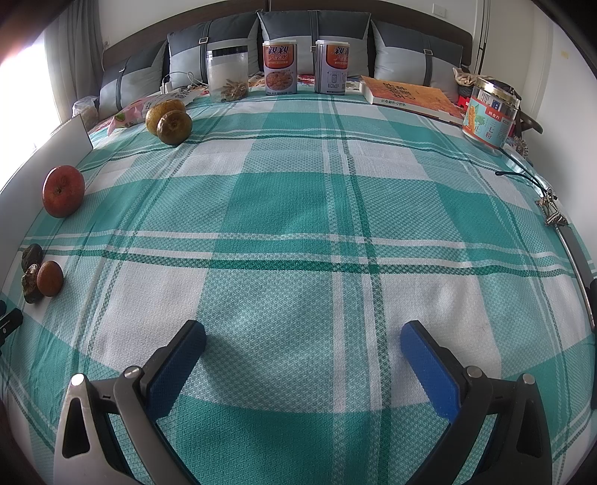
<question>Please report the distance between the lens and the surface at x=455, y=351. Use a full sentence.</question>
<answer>Seen from the camera, the surface at x=455, y=351 lies at a depth of 9.7 centimetres.</answer>
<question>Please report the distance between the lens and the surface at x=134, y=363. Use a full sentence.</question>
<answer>Seen from the camera, the surface at x=134, y=363 lies at a depth of 9.2 centimetres.</answer>
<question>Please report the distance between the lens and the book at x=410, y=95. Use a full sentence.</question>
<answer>Seen from the camera, the book at x=410, y=95 lies at a depth of 34.1 centimetres.</answer>
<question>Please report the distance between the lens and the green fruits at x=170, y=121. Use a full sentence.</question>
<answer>Seen from the camera, the green fruits at x=170, y=121 lies at a depth of 21.4 centimetres.</answer>
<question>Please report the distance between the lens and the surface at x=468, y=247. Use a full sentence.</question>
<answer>Seen from the camera, the surface at x=468, y=247 lies at a depth of 14.0 centimetres.</answer>
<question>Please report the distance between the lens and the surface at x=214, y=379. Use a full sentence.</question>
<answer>Seen from the camera, the surface at x=214, y=379 lies at a depth of 9.3 centimetres.</answer>
